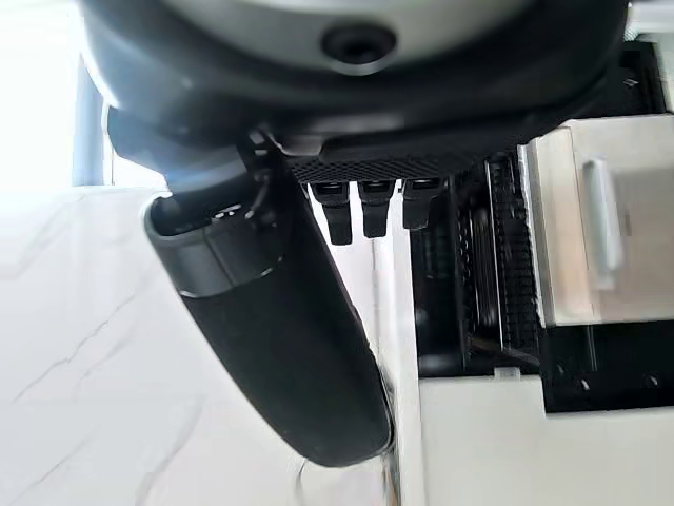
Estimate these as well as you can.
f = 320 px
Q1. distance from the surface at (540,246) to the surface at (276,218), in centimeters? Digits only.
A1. 47

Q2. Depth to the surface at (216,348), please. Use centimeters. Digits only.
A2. 7

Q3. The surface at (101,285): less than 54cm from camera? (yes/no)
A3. No

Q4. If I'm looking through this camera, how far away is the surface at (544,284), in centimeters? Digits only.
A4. 43

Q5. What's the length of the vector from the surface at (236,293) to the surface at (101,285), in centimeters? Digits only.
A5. 79

